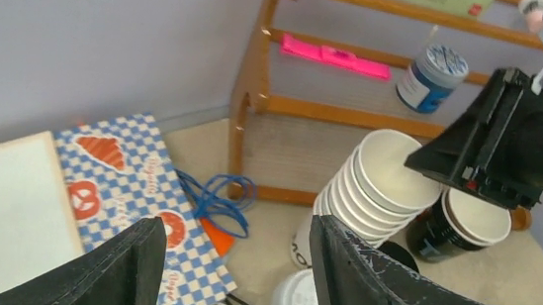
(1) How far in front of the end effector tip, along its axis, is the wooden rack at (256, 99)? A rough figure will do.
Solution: 0.30 m.
